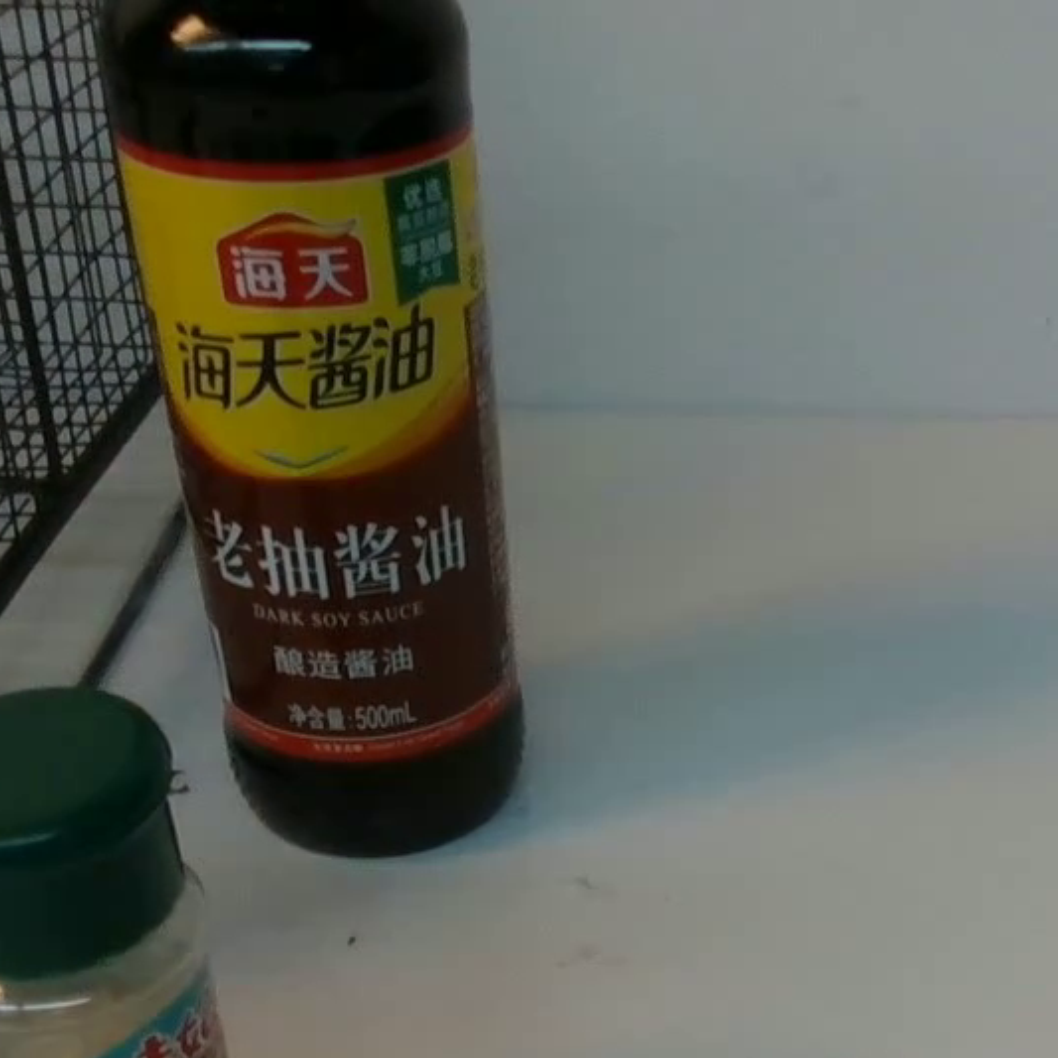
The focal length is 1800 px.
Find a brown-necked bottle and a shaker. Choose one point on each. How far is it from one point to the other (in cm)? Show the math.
Brown-necked bottle: at (332, 457), depth ≈ 33.7 cm
Shaker: at (94, 1033), depth ≈ 24.7 cm
Gap in the image plane ≈ 9.4 cm
Depth gap = 33.7 − 24.7 = 9.0 cm
Total distance = √(gap in the image plane² + depth gap²) = √(9.4² + 9.0²) = 13.0 cm
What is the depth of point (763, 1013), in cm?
35.7
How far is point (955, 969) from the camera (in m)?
0.369
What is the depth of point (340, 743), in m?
0.377
